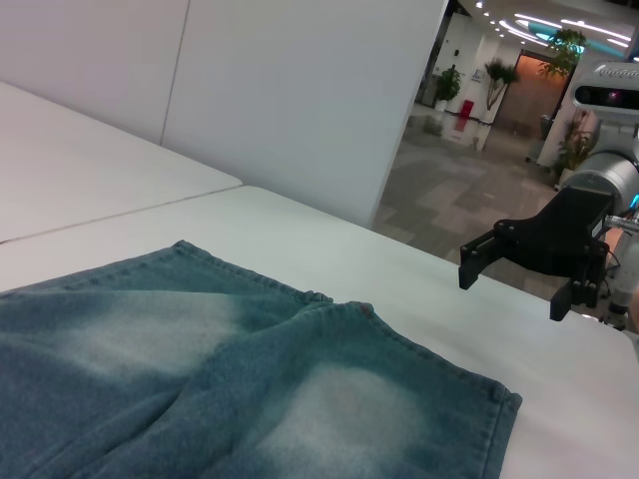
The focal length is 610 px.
Checking: how far is the shorts at (x=251, y=400) from my camera right now? Don't use digits.
thirty-nine centimetres

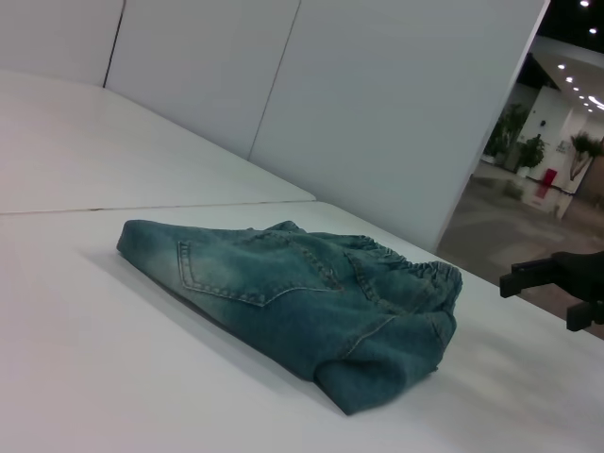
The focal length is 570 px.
Checking: how far is pixel (x=383, y=239) from my camera right now? Don't use digits.
eighty-eight centimetres

